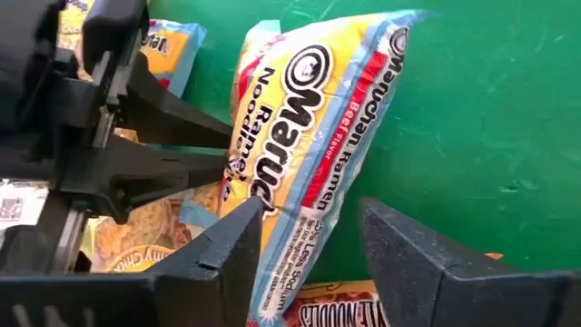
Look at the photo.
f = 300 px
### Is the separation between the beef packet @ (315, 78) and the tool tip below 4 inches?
yep

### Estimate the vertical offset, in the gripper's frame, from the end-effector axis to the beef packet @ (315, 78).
up 1.8 inches

